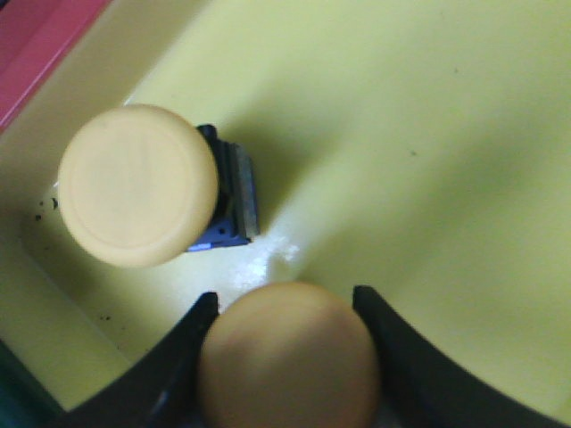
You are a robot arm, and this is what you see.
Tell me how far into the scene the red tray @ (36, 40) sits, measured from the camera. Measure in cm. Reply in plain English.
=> In this image, the depth of the red tray @ (36, 40) is roughly 15.4 centimetres.
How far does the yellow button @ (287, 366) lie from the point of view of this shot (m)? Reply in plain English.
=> The yellow button @ (287, 366) lies at roughly 0.082 metres from the camera.
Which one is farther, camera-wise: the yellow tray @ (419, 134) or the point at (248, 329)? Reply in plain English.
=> Seen from the camera, of the yellow tray @ (419, 134) and the point at (248, 329) the further one is the yellow tray @ (419, 134).
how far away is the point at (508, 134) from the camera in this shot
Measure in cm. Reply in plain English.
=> The point at (508, 134) has a depth from the camera of 16.0 centimetres.
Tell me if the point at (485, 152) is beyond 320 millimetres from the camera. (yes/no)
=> no
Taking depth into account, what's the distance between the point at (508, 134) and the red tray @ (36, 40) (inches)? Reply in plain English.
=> Going straight from the point at (508, 134) to the red tray @ (36, 40) covers 6.7 inches.
